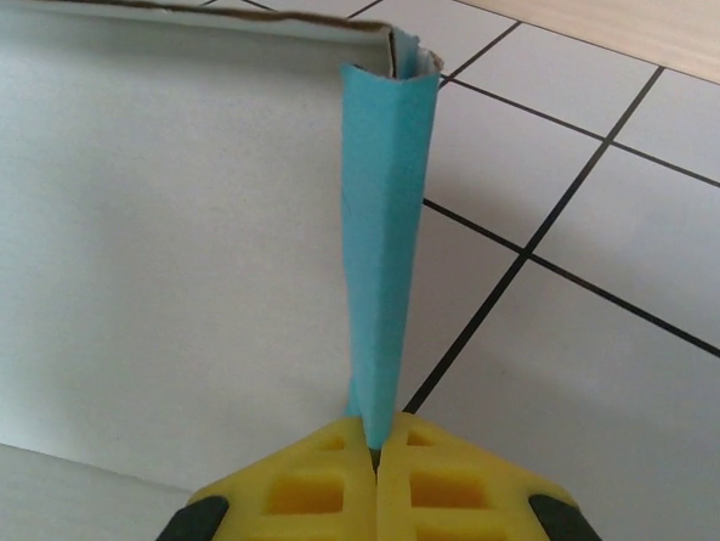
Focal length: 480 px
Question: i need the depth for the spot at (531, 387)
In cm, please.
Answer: 16.8 cm or so.

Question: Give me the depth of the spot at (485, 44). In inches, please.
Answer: I'd estimate 12.5 in.

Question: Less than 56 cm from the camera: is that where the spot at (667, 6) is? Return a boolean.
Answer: true

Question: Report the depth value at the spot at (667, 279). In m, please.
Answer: The camera is 0.198 m from the spot at (667, 279).

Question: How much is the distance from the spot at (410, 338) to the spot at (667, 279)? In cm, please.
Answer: Roughly 11.3 cm.

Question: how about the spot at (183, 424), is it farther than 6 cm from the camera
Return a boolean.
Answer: true

